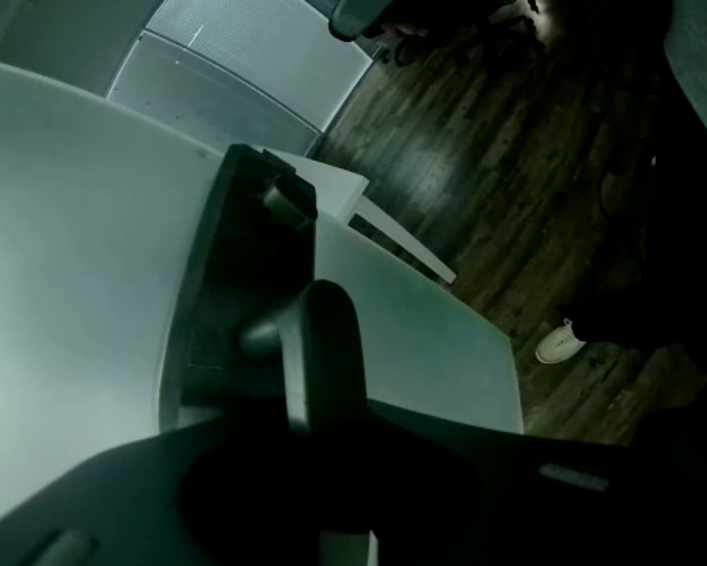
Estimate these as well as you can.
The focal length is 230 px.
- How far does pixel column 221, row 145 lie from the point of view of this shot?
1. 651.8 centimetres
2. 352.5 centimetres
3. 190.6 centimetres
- 3
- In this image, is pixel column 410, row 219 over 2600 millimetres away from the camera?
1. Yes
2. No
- 2
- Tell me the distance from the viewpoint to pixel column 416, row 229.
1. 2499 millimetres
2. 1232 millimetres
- 2
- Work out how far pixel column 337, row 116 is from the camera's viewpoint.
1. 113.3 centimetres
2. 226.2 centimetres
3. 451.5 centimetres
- 2
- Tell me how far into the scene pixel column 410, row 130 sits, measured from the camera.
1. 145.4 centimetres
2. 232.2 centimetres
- 1
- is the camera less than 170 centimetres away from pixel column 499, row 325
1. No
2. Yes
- 2
